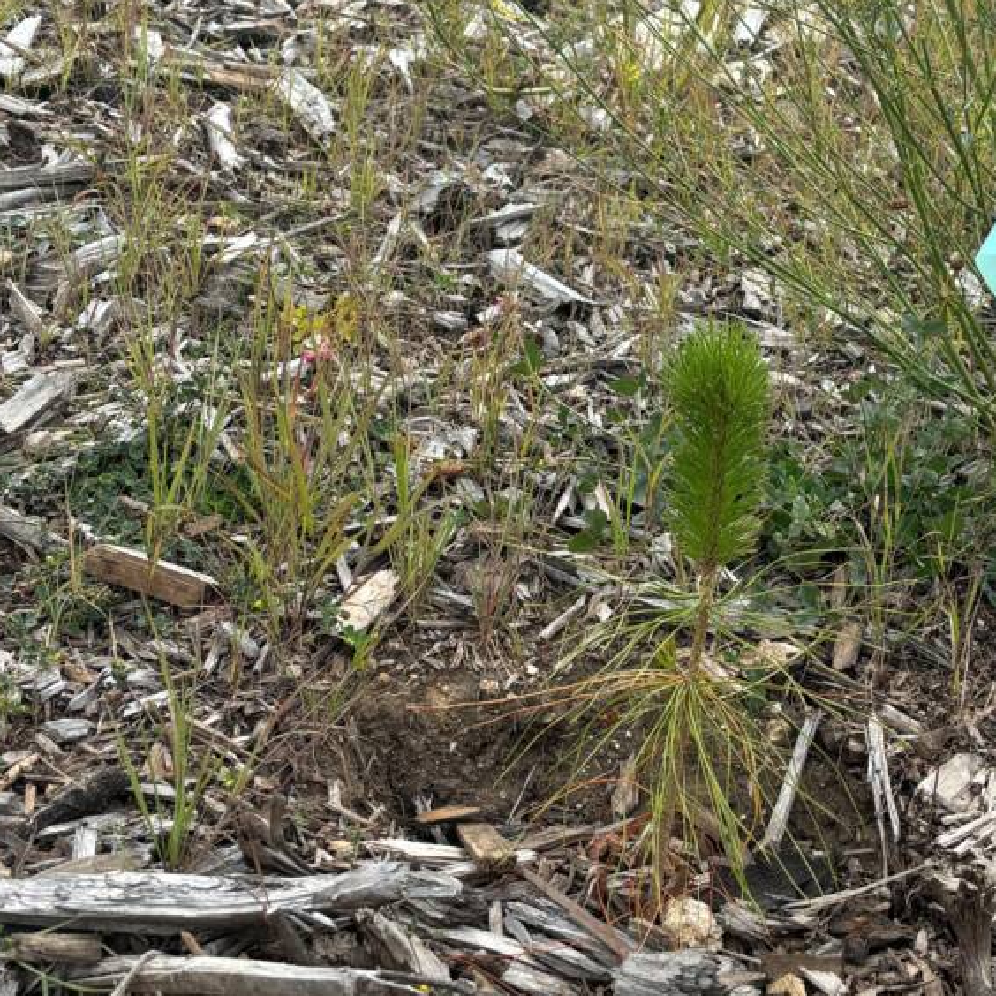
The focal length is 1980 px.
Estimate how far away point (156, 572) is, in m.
1.078
